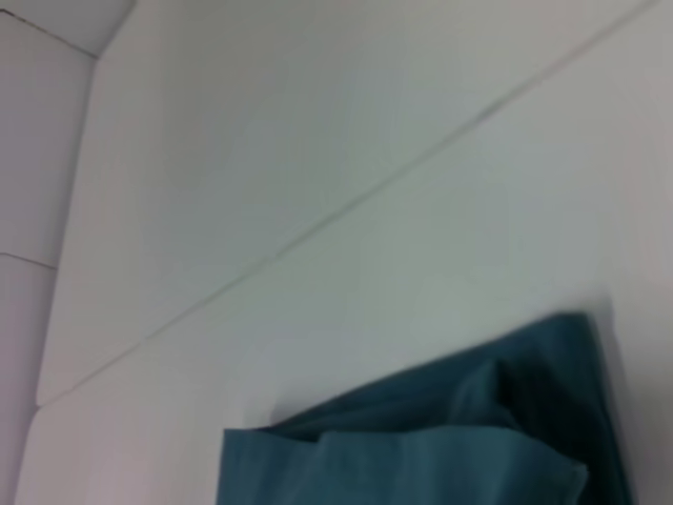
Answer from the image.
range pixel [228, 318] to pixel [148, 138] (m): 0.389
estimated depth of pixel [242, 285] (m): 0.509
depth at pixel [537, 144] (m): 0.317
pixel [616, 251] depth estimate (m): 0.267
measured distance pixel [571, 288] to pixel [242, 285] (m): 0.293
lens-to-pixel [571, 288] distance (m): 0.278
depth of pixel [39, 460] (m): 0.743
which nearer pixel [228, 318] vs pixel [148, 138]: pixel [228, 318]
